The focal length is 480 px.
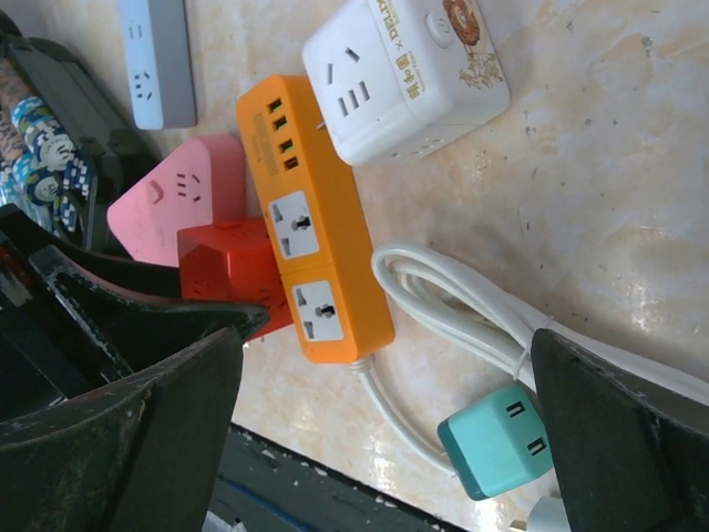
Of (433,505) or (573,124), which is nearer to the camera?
(573,124)

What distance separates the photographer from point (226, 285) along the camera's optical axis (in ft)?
0.909

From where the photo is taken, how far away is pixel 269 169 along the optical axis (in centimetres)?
27.1

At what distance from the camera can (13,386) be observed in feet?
0.707

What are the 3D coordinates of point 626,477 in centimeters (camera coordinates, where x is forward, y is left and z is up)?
(8.3, -5.0, -3.9)

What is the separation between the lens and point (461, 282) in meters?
0.201

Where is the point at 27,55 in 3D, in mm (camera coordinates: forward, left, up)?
(442, 283, 182)

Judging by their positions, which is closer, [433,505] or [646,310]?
[646,310]

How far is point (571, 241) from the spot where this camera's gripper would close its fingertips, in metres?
0.099

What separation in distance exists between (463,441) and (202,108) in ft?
0.956

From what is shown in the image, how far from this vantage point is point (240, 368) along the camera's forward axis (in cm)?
15.0

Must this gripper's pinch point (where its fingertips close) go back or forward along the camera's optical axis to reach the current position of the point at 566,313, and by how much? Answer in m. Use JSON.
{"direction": "forward", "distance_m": 0.054}

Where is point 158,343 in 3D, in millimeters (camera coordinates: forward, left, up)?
(241, 94, -37)

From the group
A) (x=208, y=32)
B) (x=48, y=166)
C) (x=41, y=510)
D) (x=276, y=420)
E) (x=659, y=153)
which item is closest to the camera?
(x=41, y=510)

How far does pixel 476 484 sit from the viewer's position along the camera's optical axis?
21.8cm

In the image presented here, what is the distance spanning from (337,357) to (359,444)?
9.0cm

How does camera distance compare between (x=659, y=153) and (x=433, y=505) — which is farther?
(x=433, y=505)

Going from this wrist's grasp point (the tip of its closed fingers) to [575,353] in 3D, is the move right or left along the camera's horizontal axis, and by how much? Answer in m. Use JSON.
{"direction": "right", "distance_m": 0.043}

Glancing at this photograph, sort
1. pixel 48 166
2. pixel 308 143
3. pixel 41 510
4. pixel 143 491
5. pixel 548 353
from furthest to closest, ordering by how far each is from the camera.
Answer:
1. pixel 48 166
2. pixel 308 143
3. pixel 548 353
4. pixel 143 491
5. pixel 41 510

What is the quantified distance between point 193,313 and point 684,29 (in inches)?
9.41

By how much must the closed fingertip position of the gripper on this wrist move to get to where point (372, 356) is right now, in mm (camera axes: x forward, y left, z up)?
(147, -1, -34)

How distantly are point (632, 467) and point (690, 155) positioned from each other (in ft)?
0.420

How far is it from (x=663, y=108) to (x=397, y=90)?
9.6 centimetres

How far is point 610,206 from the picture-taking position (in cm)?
18.1

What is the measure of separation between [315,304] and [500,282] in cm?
10.5

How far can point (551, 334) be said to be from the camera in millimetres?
129

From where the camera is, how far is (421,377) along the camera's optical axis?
271 mm
